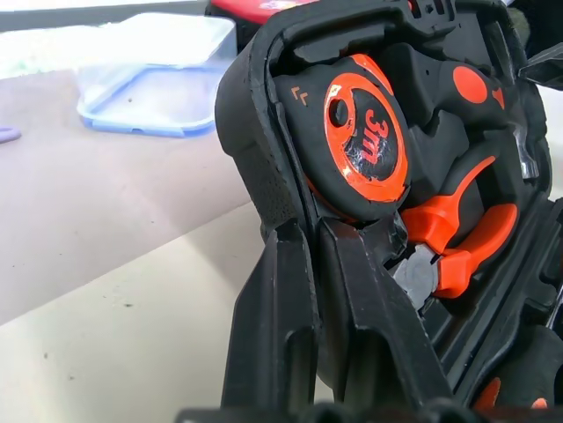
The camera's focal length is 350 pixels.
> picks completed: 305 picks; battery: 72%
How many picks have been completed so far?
305 picks
> Estimate depth: the spot at pixel (549,215). Measure in inches.
7.2
> How far from the tape measure at (366,132) is the spot at pixel (423,117)? Measure in inches.
1.7
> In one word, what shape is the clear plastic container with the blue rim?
Rectangular
> Depth of the spot at pixel (293,60) from the viewer? Measure in inches.
4.2
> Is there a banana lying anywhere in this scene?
No, there isn't.
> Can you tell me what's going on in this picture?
A dark gripper is at the edge of a black tool case holding a tape measure, orange-handled pliers and other tools, above a light-coloured surface.
